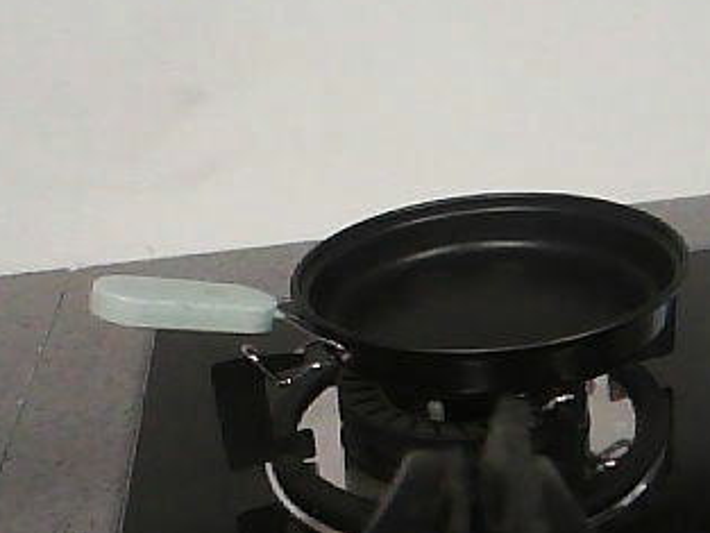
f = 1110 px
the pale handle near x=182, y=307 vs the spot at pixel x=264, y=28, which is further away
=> the spot at pixel x=264, y=28
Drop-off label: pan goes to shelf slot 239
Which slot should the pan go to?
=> Shelf slot 239
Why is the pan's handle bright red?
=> The handle isn't red; it's a pale mint green.
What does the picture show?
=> A black frying pan with a pale green handle sits on a gas stove burner, with a plain light wall behind it.
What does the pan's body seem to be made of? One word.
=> Metal
